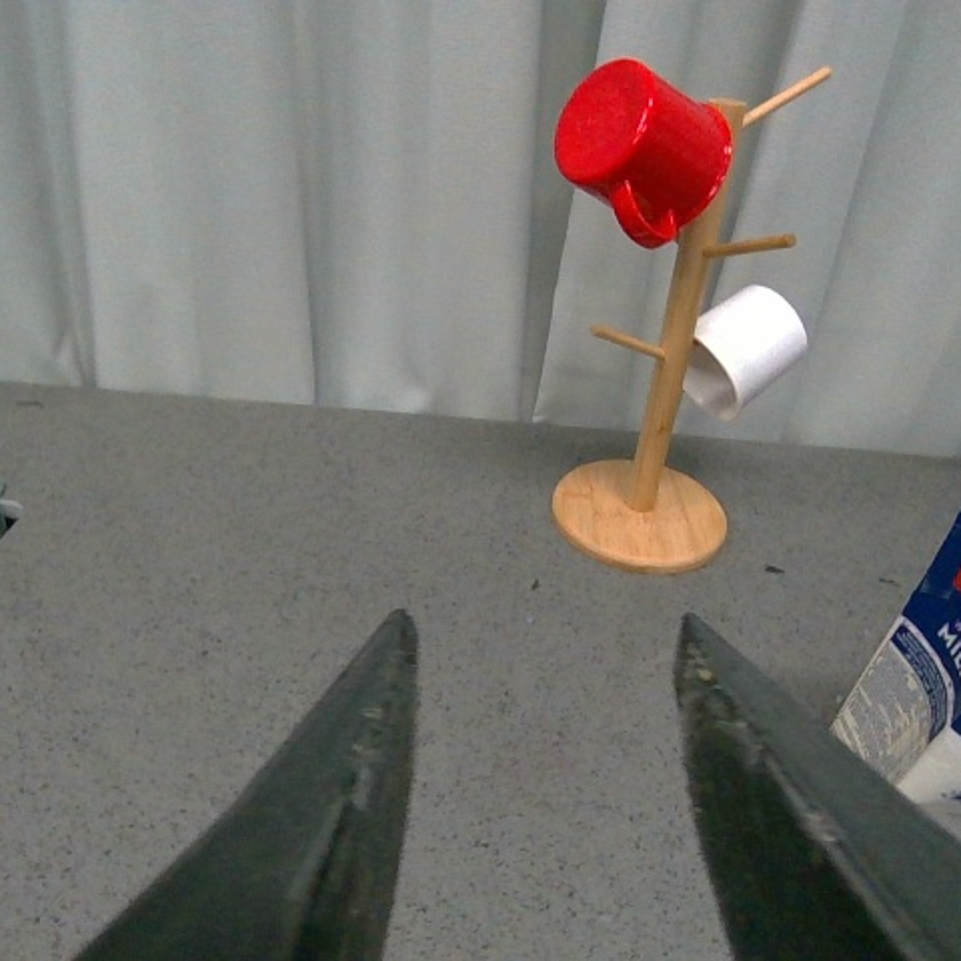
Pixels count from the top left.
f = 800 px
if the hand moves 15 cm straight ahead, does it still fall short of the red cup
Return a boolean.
true

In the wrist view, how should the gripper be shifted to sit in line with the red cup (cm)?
right: 8 and up: 2

